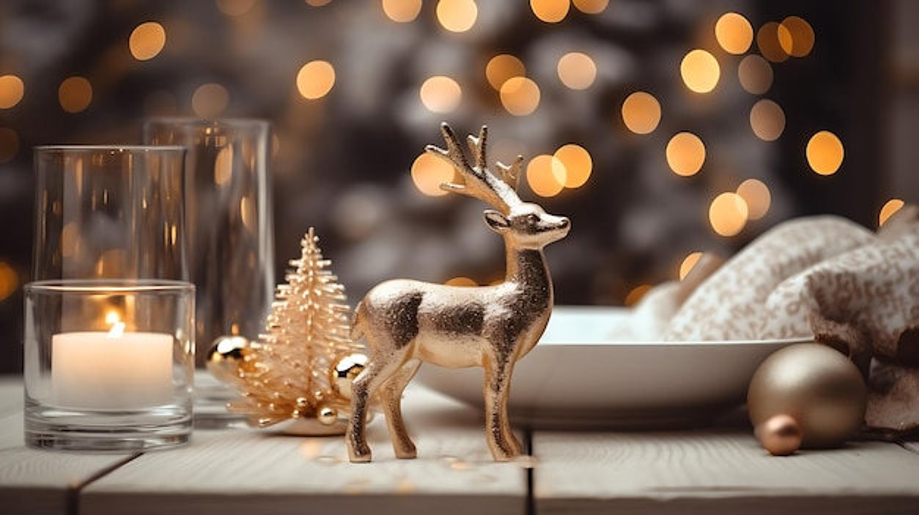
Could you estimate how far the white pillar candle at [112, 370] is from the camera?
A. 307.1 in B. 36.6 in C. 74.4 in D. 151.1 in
B.

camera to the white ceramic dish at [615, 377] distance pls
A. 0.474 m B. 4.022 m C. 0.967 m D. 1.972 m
C.

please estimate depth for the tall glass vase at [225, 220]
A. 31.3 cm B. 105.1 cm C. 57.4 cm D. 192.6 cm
B.

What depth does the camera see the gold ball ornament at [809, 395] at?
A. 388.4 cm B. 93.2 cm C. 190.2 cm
B.

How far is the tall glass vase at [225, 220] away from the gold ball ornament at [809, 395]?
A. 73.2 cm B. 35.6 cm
B.

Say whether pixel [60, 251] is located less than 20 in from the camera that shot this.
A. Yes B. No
B.

